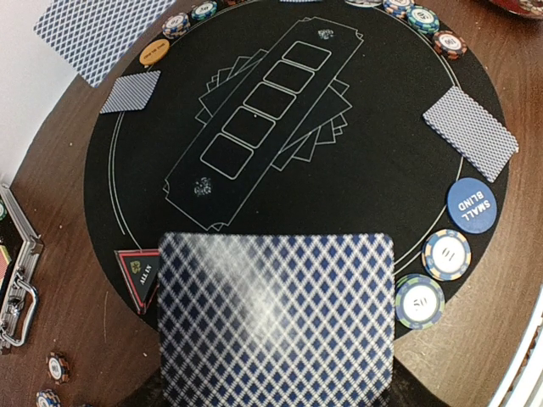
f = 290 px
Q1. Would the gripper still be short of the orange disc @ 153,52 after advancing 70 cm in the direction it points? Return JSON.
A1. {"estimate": false}

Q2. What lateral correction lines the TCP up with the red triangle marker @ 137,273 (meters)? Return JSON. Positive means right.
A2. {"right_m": -0.135}

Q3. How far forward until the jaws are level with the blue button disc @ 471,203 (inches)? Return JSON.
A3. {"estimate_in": 4.9}

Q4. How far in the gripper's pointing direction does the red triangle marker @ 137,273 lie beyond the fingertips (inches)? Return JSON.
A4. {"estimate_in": 5.2}

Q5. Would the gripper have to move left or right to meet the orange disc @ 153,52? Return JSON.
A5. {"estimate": "left"}

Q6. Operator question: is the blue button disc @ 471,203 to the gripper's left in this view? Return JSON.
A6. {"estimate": false}

